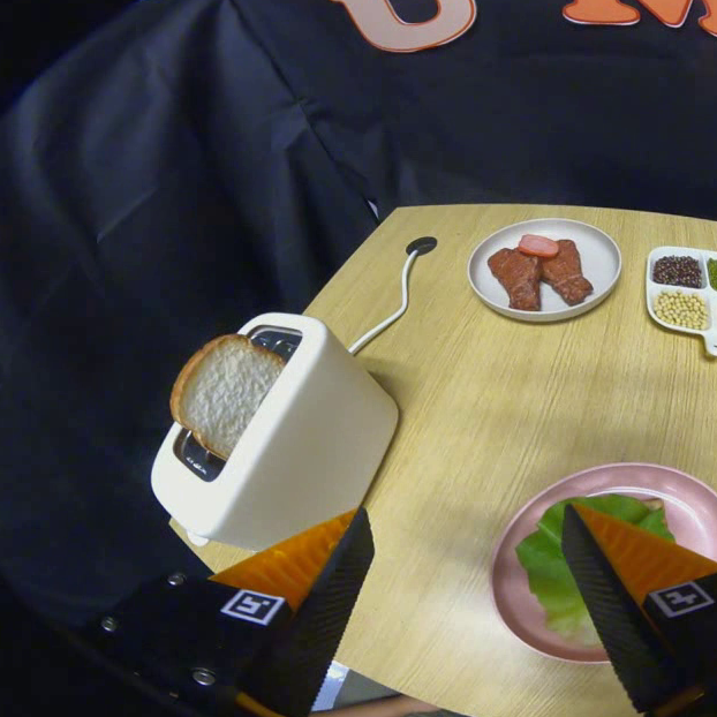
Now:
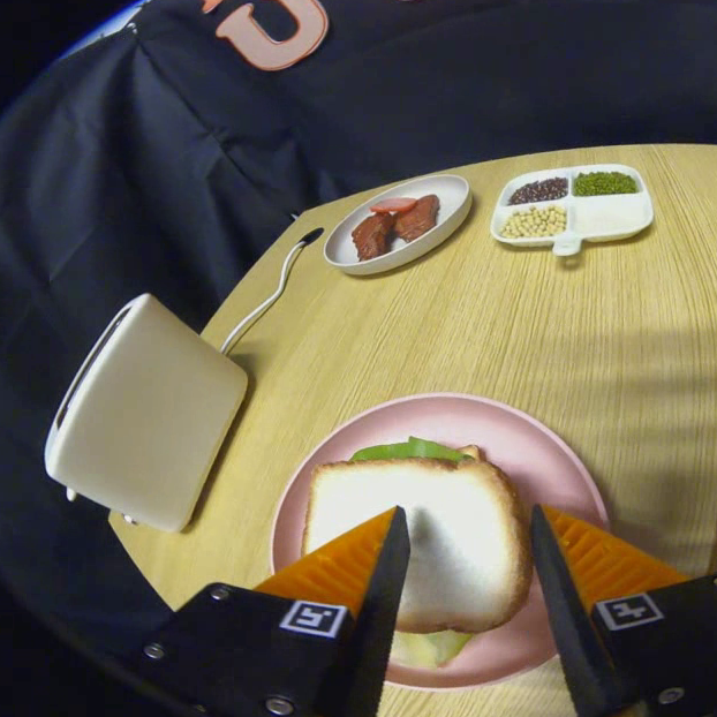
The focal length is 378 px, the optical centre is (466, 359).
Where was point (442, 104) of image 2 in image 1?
[572, 136]
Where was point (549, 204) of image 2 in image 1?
[691, 292]
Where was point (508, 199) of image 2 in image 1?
[654, 274]
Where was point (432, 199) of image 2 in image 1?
[571, 246]
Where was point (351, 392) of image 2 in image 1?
[530, 441]
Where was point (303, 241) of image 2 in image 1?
[414, 249]
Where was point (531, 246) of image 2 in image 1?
[681, 332]
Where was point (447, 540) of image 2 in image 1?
hidden
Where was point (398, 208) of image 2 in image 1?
[546, 252]
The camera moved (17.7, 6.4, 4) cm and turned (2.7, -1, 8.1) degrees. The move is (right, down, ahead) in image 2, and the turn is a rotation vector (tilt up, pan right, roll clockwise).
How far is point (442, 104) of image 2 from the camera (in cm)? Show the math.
In image 1: (572, 136)
Lens distortion: too large to triangulate
Depth by eye ≈ 52.3 cm
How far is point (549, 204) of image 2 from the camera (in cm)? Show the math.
In image 1: (691, 292)
Lens distortion: too large to triangulate
Depth by eye ≈ 34.5 cm
